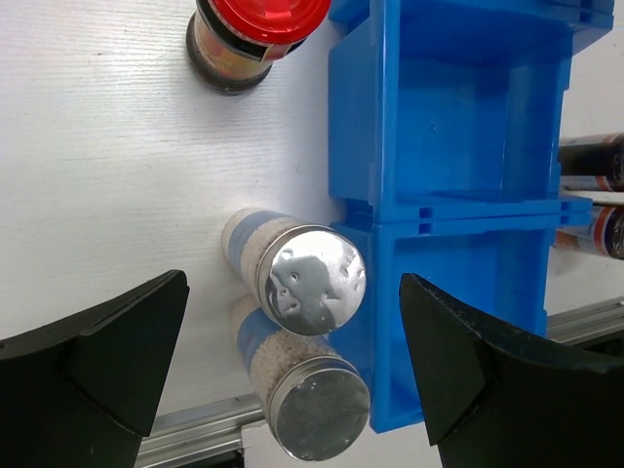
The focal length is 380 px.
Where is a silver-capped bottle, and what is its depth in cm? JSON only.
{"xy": [304, 272], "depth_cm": 19.4}
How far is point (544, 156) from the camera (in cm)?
37.2
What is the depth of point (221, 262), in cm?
32.8
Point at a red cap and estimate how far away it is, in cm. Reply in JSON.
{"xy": [269, 21], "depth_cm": 18.1}
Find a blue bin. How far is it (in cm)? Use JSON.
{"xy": [447, 88], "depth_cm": 37.4}
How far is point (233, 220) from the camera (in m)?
0.311
